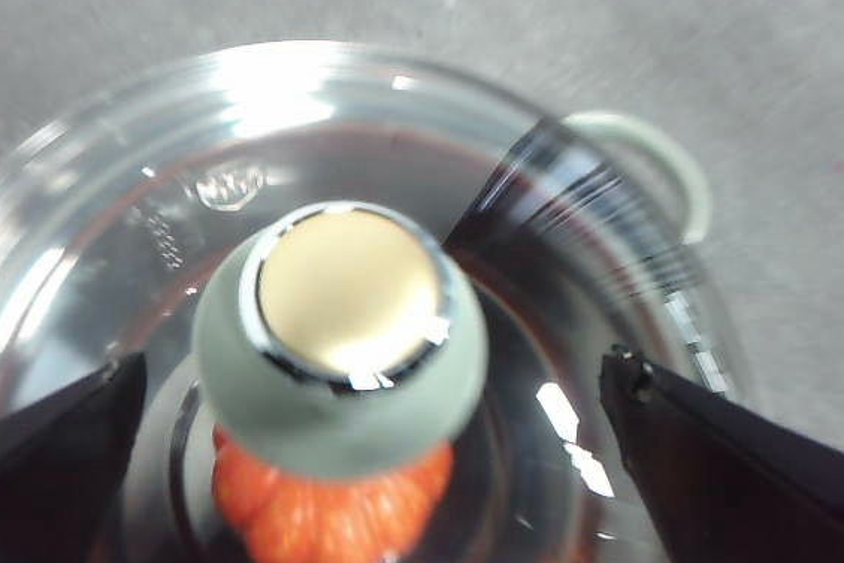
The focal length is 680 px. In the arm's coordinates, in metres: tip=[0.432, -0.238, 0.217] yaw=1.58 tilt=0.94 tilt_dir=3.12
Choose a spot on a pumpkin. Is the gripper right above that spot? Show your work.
Pumpkin: pixel (330, 526)
Where the gripper would land: (374, 404)
Error right in the picture ~ -0.011 m
Error up in the picture ~ -0.011 m
Picture right, in the arm's axes = (cos(yaw), sin(yaw)) = (cos(1.58), sin(1.58)) = (-0.009, 1.000)
Picture up, in the arm's axes = (-sin(yaw), cos(yaw)) = (-1.000, -0.009)
Move = error right * picture right + error up * picture up = -0.011 * (-0.009, 1.000) + (-0.011) * (-1.000, -0.009) = (0.011, -0.011) m
Target = tip + move = (0.432, -0.238) + (0.011, -0.011) = (0.443, -0.249) m
Length of the move = sqrt(0.011**2 + (-0.011)**2) = 0.016 m
Lined up (within 0.02 m)? 0.016 < 0.02, so yes
